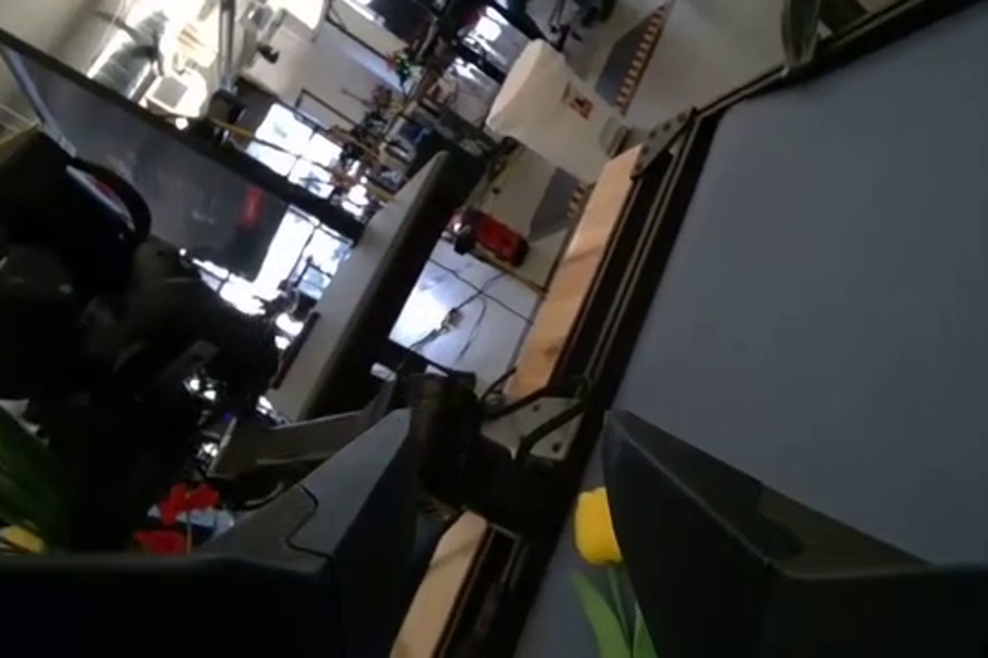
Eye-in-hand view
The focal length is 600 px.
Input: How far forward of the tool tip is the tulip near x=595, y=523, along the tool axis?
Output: Approximately 200 millimetres.
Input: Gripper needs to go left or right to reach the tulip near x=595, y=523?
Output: Pretty sure it's right.
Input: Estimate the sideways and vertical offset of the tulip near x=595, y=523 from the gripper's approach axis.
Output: Go 72 millimetres to the right and 180 millimetres down.
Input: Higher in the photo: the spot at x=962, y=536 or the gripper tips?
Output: In the photo, the gripper tips appear higher than the spot at x=962, y=536.
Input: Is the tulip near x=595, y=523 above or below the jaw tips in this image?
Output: The tulip near x=595, y=523 appears below the jaw tips in the image.
